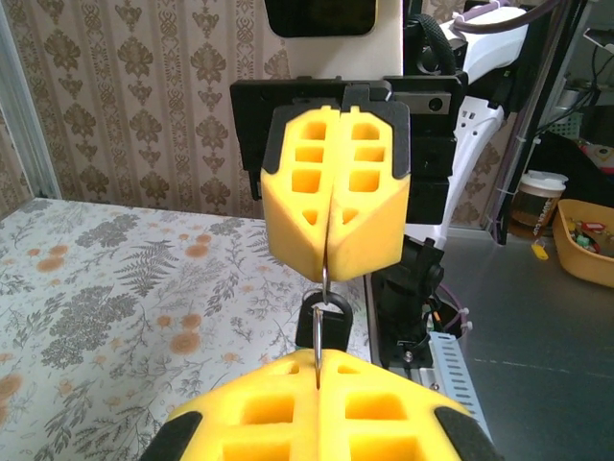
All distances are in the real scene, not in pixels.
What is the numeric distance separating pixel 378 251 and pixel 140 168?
825 millimetres

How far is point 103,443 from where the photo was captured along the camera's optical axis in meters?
0.390

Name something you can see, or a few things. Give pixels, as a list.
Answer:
- keyring (325, 282)

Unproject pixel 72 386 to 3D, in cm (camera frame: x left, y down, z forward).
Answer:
(28.4, 18.5, 44.1)

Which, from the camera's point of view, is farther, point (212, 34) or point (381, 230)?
point (212, 34)

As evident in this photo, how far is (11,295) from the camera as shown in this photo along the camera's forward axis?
0.558m

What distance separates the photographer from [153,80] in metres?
0.726

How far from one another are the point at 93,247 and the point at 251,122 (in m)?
0.629

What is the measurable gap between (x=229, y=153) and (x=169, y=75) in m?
0.186

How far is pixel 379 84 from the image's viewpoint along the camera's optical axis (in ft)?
0.494

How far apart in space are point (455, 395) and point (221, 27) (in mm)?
700

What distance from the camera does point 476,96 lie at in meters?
0.466

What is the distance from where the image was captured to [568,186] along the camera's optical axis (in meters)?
0.999

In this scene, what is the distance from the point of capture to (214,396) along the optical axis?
6.9cm

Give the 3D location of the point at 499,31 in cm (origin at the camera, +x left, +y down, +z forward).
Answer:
(-19.2, -20.3, 37.6)

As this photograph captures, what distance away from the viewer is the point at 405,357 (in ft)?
1.677

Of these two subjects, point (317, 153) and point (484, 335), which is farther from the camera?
point (484, 335)

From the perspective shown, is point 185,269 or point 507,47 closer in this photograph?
point 507,47
